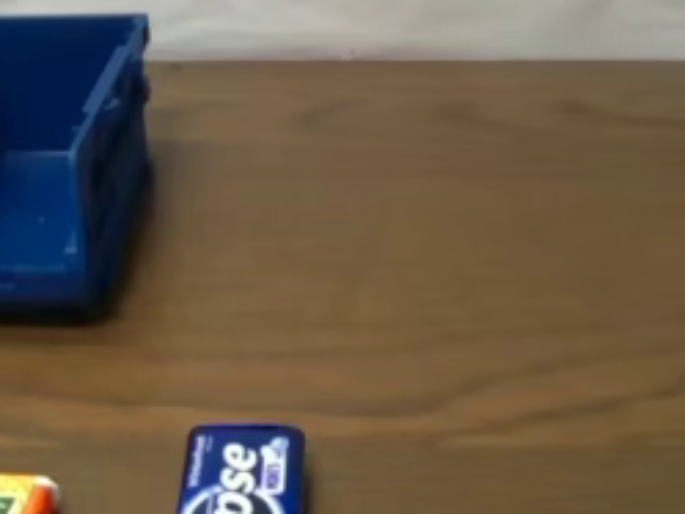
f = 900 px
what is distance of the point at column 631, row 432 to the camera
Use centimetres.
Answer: Depth: 33.7 centimetres.
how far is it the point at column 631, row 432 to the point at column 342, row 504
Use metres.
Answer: It's about 0.110 metres.
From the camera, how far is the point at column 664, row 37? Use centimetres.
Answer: I'd say 60.5 centimetres.
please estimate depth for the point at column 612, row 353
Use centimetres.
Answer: The point at column 612, row 353 sits about 37.4 centimetres away.
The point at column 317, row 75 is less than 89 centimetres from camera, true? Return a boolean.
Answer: True
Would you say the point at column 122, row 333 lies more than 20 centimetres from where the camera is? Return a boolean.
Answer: True
